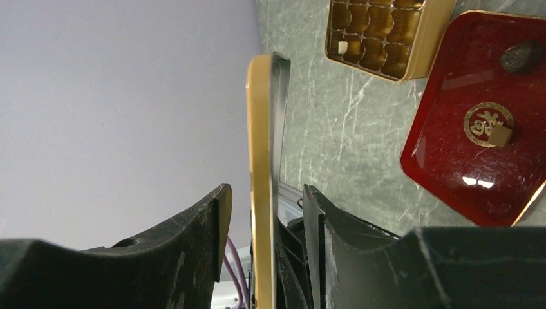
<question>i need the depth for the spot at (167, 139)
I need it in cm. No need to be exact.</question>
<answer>76 centimetres</answer>
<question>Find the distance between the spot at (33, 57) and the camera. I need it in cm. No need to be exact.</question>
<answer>61 centimetres</answer>
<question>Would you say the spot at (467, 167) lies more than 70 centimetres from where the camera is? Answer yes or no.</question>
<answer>No</answer>
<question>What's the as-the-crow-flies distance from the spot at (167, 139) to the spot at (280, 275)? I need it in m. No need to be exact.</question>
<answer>0.60 metres</answer>
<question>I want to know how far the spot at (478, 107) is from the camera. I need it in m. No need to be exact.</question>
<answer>0.34 metres</answer>
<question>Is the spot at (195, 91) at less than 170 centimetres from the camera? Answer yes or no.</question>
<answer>Yes</answer>
